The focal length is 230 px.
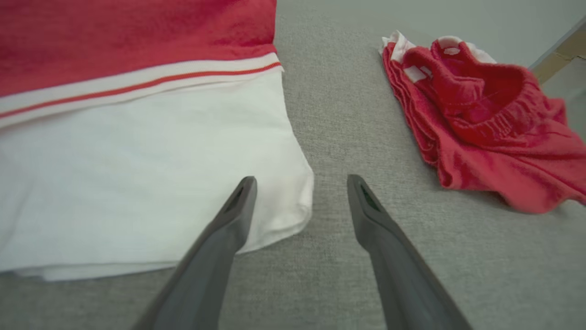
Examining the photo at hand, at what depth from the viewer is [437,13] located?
549mm

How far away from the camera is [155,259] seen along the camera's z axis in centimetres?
8.8

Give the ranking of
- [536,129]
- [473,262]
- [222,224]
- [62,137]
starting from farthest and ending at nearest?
1. [536,129]
2. [473,262]
3. [62,137]
4. [222,224]

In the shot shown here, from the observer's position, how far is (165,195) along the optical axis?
101 millimetres

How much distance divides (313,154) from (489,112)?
0.130m

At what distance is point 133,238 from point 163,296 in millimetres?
47

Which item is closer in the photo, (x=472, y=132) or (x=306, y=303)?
(x=306, y=303)

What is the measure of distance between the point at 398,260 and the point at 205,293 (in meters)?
0.056

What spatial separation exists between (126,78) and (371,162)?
145 millimetres

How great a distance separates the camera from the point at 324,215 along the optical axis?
115 millimetres

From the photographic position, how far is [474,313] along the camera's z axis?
0.110 metres

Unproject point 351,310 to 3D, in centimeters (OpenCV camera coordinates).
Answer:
(2.6, 6.4, 9.7)

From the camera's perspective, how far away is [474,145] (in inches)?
6.43

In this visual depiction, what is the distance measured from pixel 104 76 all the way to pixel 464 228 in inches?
8.54

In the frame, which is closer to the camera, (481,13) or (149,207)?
(149,207)

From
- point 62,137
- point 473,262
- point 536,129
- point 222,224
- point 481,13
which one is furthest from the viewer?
point 481,13

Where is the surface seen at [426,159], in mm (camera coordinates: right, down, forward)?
(89, -2, 148)

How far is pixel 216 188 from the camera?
0.354 ft

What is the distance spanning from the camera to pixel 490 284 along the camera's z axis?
120mm

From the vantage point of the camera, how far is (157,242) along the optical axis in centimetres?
9.1

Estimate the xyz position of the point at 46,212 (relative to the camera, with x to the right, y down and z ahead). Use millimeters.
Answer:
(-99, 20, 86)

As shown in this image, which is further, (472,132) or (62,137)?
(472,132)

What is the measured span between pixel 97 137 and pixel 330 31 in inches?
8.57
